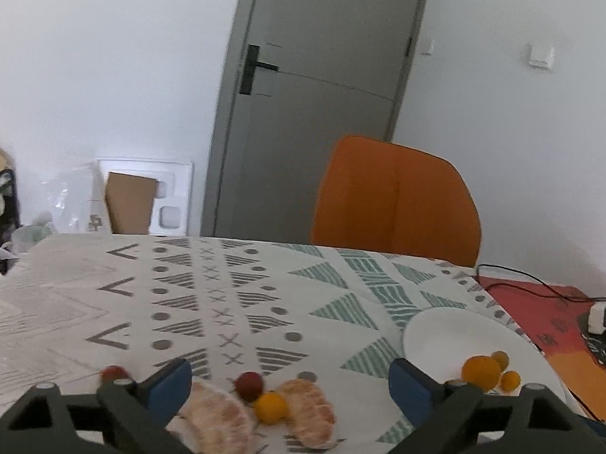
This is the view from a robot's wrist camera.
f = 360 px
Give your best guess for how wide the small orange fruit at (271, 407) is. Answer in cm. roughly 2.6 cm
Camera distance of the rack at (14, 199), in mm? 1363 mm from the camera.
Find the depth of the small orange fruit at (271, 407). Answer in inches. The depth is 10.2 in.
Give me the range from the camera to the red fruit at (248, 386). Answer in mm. Looks like 275 mm.
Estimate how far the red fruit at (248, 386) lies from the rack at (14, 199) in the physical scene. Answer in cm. I get 180.2 cm.
